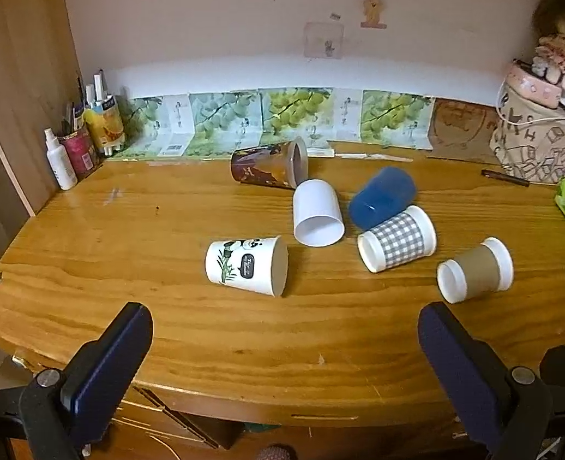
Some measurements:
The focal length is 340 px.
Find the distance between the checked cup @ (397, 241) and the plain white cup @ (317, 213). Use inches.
Roughly 4.2 in.
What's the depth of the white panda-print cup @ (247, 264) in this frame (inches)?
Its depth is about 14.5 in.
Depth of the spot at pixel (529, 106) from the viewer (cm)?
The camera is 46.5 cm from the spot at pixel (529, 106).
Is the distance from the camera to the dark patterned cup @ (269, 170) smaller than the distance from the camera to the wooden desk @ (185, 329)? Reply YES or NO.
NO
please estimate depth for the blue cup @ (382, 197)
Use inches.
About 17.8 in.
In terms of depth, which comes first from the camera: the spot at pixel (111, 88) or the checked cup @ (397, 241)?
The checked cup @ (397, 241) is in front.
